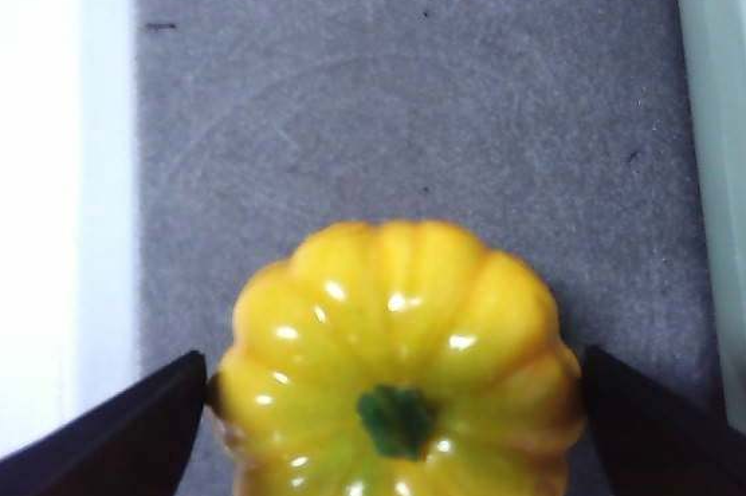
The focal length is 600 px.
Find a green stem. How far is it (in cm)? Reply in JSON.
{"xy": [397, 422], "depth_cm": 9.8}
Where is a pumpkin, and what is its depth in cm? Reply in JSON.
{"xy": [397, 306], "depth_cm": 10.5}
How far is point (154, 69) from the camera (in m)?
0.174
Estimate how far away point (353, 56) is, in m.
0.174
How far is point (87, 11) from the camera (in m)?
0.177
